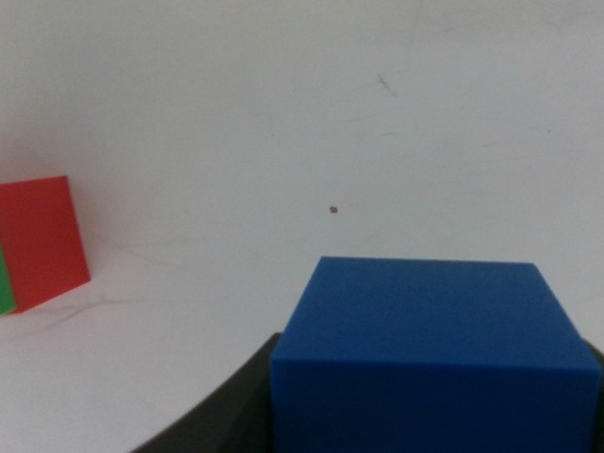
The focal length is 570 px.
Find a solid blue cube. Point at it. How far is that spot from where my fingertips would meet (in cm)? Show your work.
Where the fingertips would meet: at (419, 382), depth ~ 11.9 cm
Solid blue cube: at (433, 357), depth ~ 8.7 cm
Forward = object depth - fingertip depth = 8.7 - 11.9 = -3.2 cm
Right of the fingertips ~ 0.0 cm
Down from the fingertips ~ -1.2 cm
Distance = sqrt(forward**2 + right**2 + down**2) = sqrt((-3.2)**2 + 0.0**2 + (-1.2)**2) = 3.4 cm
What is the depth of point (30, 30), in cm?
25.1
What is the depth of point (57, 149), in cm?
25.8
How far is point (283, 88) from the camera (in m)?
0.255
